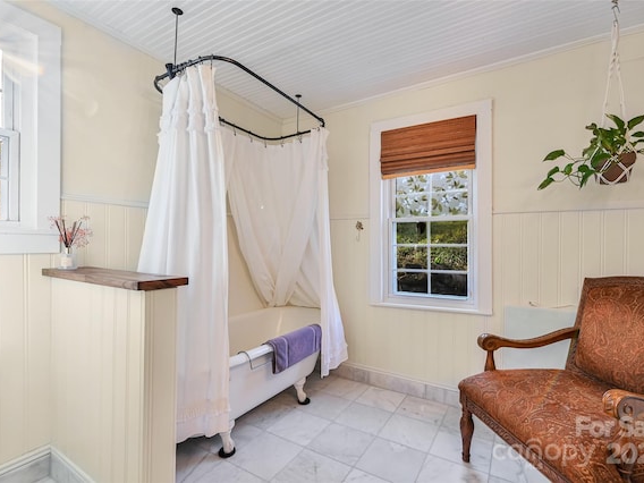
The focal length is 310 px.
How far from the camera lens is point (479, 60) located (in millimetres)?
2204

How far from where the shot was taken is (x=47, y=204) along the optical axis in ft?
5.62

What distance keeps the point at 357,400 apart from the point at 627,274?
1.98 metres

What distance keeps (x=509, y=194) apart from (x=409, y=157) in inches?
31.0

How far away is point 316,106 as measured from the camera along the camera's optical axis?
2.93 meters

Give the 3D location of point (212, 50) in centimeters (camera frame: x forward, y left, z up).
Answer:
(215, 74, 129)

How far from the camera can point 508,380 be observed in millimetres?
1610

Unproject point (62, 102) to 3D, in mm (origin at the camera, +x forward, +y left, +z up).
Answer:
(1773, 1425, 765)

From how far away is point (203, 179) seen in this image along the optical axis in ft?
5.63

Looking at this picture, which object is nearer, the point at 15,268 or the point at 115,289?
the point at 115,289

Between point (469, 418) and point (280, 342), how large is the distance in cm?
121

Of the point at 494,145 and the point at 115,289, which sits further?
the point at 494,145

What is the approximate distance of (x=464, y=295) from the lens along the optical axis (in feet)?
7.99

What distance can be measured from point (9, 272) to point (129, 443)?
1.06 m

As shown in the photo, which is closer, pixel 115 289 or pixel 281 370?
pixel 115 289

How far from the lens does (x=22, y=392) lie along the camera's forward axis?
5.42ft

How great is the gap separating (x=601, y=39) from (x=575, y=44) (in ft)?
0.43

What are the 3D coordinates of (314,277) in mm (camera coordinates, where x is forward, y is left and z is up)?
(2809, 63, -319)

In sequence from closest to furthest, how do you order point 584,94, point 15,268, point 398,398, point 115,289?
point 115,289 < point 15,268 < point 584,94 < point 398,398

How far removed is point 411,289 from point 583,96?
1.77 m

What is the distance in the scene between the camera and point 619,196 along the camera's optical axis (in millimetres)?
1880

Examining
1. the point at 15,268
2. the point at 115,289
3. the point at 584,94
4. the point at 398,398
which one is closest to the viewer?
the point at 115,289

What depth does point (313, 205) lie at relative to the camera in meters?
2.59
